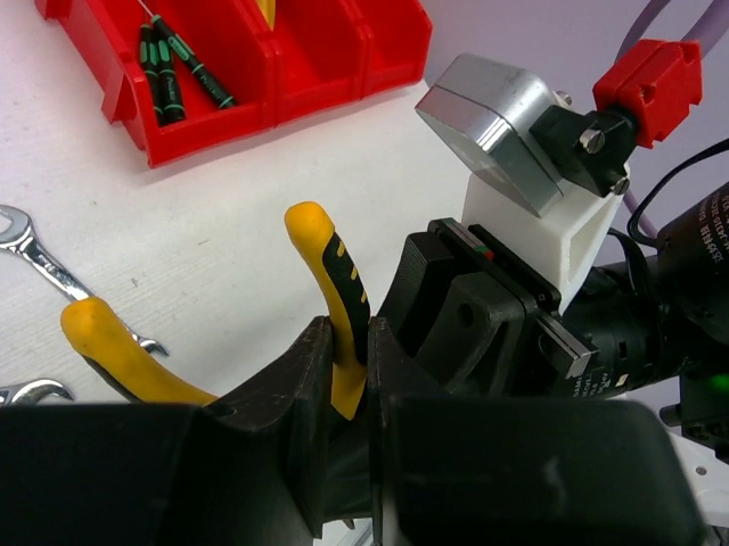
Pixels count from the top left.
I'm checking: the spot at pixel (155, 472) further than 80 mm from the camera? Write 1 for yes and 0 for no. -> 0
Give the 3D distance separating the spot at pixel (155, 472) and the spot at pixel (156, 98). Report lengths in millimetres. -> 394
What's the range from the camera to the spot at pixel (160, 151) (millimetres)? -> 327
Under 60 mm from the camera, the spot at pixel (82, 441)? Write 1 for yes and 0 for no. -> 1
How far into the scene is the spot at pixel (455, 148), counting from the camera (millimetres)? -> 145
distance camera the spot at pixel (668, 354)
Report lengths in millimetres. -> 182
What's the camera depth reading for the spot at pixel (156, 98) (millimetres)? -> 358
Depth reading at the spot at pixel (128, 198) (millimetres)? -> 338
